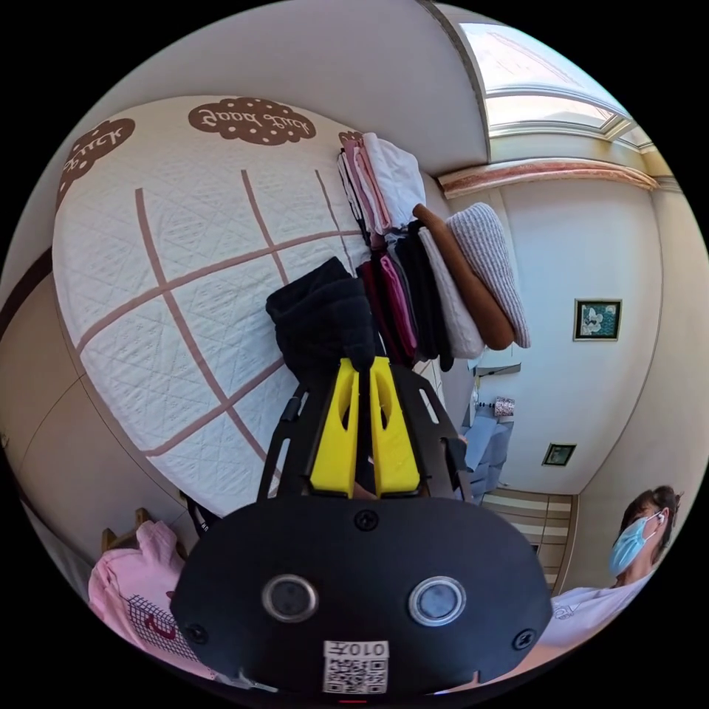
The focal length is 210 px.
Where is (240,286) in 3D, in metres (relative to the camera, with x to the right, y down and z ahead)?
(-0.222, -0.139, 0.339)

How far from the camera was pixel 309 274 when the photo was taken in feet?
1.47

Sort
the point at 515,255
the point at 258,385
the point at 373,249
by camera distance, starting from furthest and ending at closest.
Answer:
the point at 515,255, the point at 373,249, the point at 258,385

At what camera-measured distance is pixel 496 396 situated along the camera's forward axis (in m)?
2.89

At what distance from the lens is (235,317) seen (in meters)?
0.34

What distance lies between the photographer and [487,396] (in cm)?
296.7

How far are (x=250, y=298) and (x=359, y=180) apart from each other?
51.6 centimetres

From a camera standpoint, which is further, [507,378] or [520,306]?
[507,378]

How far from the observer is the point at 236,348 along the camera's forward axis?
1.127ft

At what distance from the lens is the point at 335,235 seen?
0.53 m

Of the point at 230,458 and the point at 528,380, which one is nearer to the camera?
the point at 230,458

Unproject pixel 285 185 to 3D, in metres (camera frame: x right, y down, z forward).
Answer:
(-0.182, -0.439, 0.387)

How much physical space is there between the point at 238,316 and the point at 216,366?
0.10m

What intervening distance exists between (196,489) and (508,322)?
0.82 m

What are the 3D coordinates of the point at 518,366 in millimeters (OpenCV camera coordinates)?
(2299, 85, 2454)

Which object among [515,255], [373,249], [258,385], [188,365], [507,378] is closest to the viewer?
[188,365]

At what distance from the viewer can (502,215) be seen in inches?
64.23

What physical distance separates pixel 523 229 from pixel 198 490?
121.48 inches

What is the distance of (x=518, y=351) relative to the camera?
2.33 metres

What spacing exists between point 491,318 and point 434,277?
18.5cm

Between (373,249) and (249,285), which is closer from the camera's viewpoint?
(249,285)

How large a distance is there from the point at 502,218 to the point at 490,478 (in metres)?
4.56

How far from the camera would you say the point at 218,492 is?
317 millimetres
